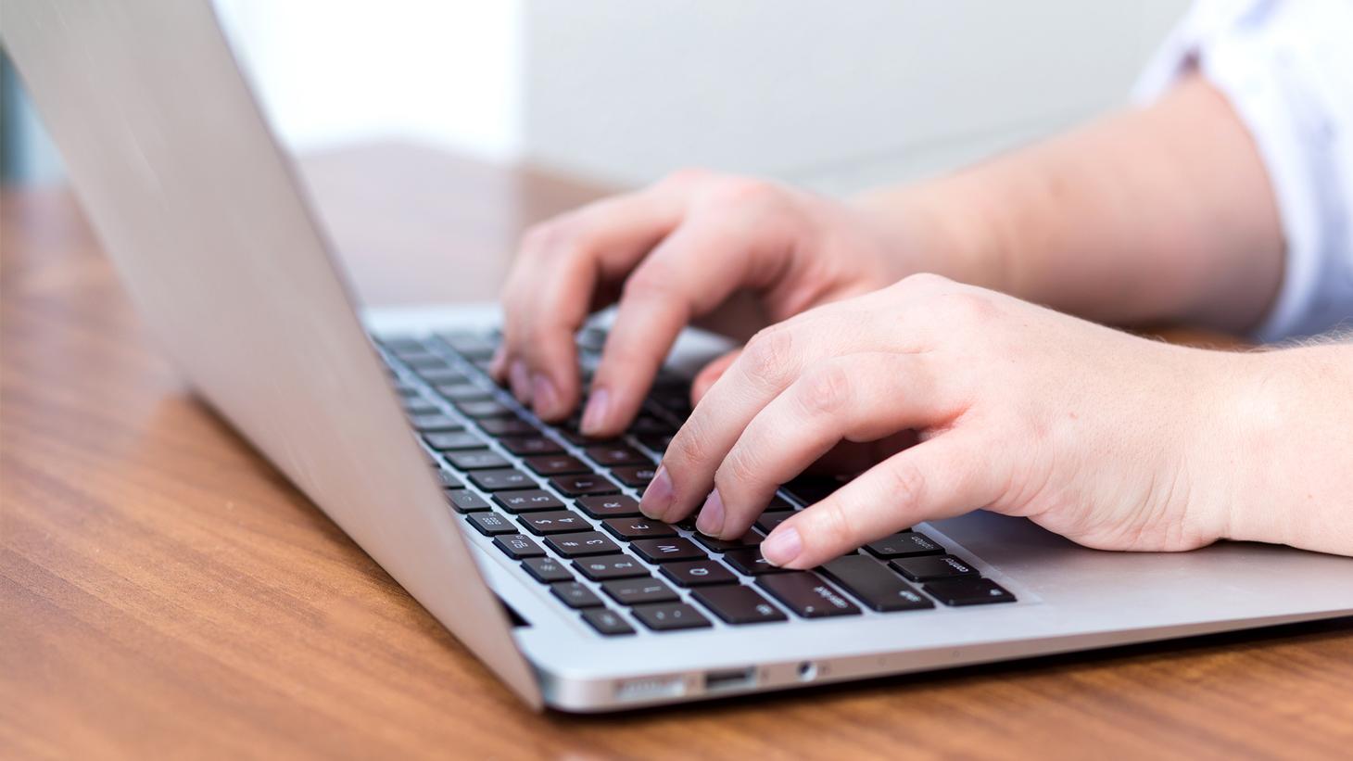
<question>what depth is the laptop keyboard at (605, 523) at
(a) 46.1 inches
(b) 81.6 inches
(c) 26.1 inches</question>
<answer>c</answer>
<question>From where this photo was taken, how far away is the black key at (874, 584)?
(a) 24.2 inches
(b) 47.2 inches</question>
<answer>a</answer>
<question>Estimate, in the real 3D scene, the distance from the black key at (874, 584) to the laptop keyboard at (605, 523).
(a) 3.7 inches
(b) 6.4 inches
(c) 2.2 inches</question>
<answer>a</answer>
